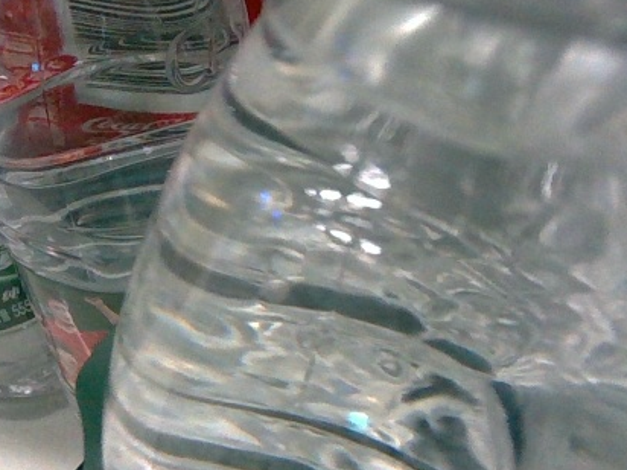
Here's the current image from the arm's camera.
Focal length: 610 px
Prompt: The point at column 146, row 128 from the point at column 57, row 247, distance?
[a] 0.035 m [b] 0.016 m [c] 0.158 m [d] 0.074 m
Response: a

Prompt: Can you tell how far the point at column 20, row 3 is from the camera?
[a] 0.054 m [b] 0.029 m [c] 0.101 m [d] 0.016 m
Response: c

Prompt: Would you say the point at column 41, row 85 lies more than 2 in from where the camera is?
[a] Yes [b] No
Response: a

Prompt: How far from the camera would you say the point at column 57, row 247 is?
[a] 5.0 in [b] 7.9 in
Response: a

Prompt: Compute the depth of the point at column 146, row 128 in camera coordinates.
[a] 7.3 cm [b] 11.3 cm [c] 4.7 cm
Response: b

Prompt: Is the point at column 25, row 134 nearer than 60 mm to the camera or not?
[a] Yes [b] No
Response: b

